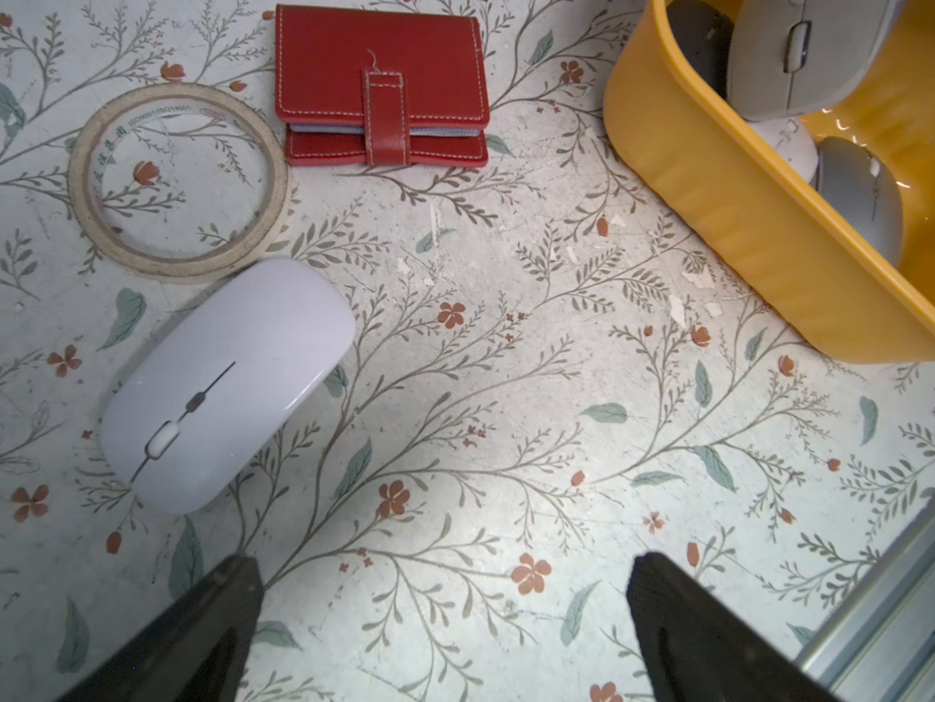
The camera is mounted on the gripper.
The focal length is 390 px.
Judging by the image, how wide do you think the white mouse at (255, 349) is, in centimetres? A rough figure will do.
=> Roughly 5 cm
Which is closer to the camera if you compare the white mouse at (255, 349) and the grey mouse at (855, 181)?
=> The white mouse
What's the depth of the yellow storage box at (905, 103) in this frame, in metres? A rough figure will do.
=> Roughly 0.24 m
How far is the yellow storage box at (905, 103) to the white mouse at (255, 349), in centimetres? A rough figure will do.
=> Roughly 39 cm
